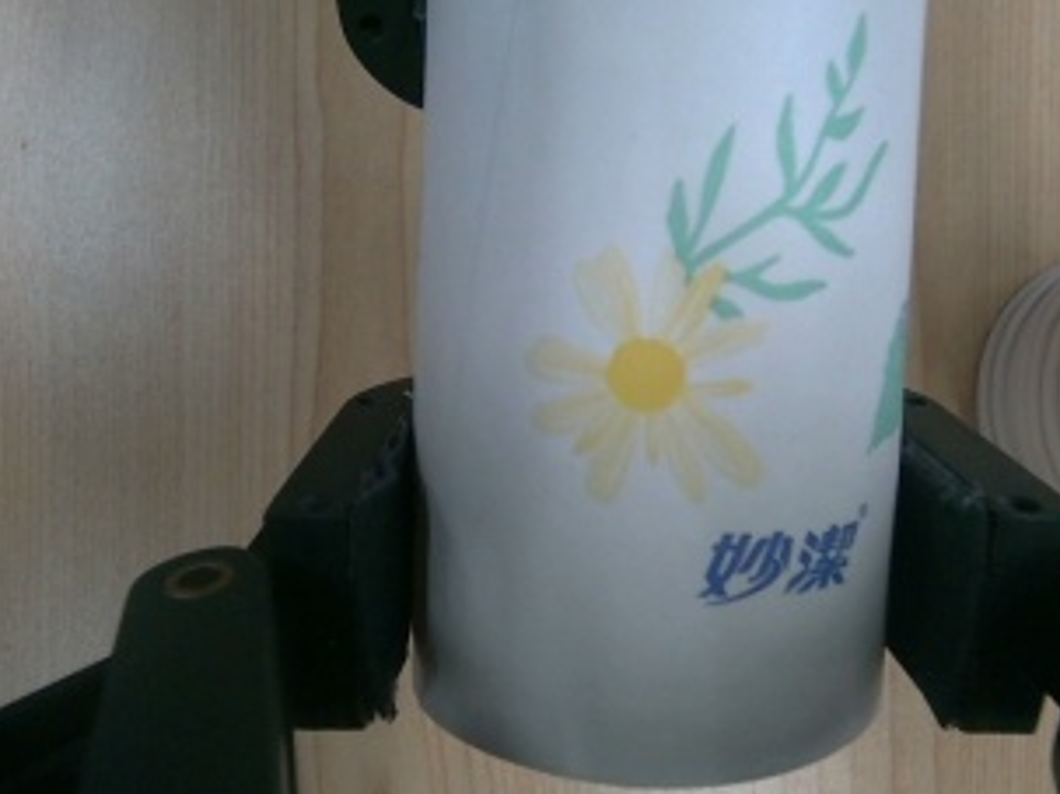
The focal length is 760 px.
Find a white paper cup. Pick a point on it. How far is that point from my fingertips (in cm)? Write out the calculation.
Where the fingertips would meet: at (625, 431), depth ≈ 11.2 cm
White paper cup: at (673, 106), depth ≈ 6.0 cm
Ahead = object depth - fingertip depth = 6.0 - 11.2 = -5.2 cm
Right of the fingertips ≈ 0.0 cm
Down from the fingertips ≈ -2.9 cm
Straight-line distance = √(ahead² + right² + down²) = √((-5.2)² + 0.0² + (-2.9)²) = 6.0 cm
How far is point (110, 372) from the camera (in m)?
0.159
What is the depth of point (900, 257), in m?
0.070
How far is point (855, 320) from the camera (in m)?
0.067
